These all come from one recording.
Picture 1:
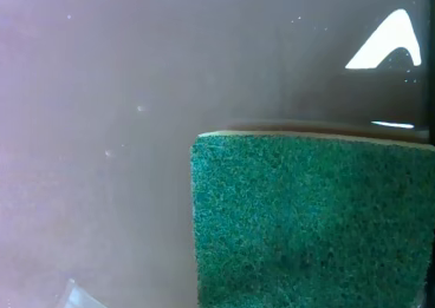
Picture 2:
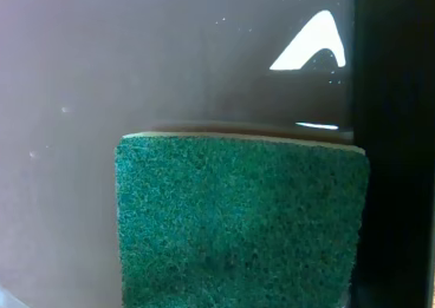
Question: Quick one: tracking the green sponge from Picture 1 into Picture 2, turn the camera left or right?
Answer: left

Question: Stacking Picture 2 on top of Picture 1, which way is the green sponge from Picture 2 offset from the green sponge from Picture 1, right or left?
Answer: left

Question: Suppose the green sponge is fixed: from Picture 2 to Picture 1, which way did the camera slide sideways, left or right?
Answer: left

